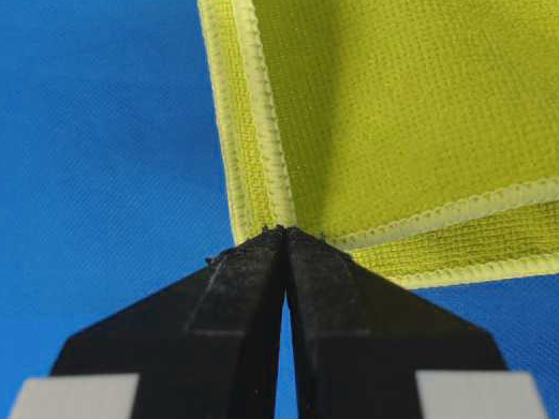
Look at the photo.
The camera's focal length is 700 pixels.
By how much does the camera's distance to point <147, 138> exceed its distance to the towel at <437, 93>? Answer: 2.6 inches
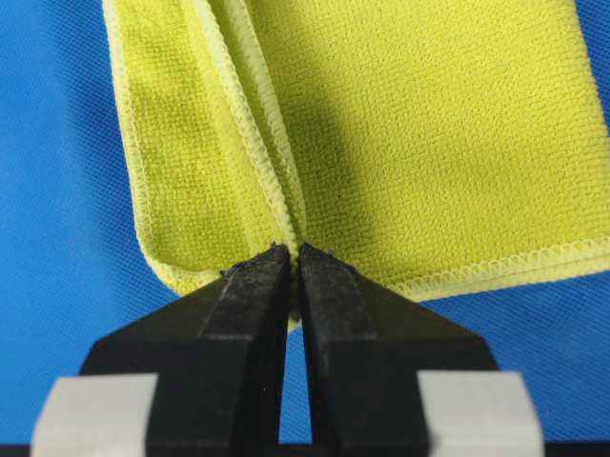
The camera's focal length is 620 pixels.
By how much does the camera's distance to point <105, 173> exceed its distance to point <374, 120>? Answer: 1.5 inches
